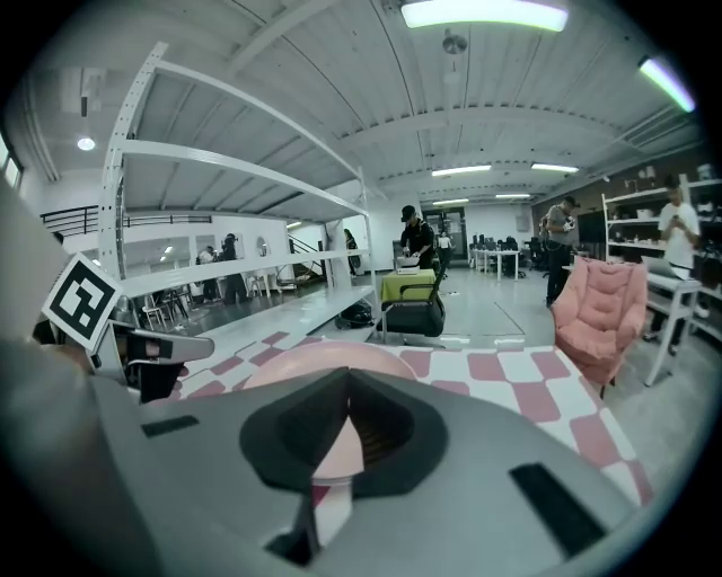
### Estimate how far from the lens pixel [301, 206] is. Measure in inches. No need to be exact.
49in

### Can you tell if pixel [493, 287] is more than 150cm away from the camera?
yes

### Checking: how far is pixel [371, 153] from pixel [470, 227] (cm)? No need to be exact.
395cm

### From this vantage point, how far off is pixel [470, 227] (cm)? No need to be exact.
458cm

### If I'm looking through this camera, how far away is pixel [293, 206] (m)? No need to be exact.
1.21m

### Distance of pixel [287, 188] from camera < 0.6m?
no

